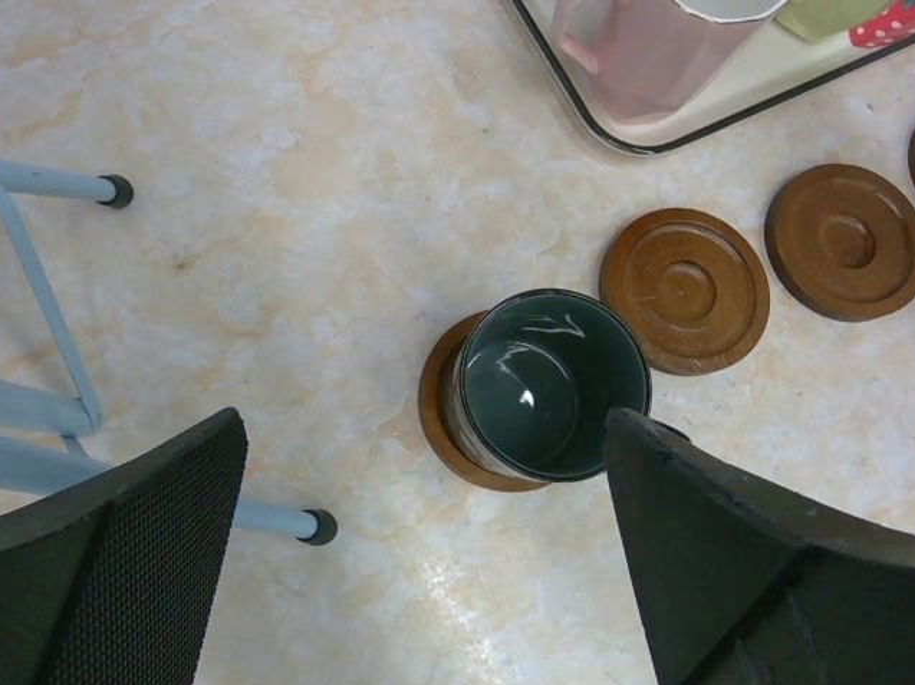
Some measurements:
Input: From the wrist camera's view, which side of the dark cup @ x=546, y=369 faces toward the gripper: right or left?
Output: left
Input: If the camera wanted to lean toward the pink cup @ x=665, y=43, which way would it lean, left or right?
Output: right
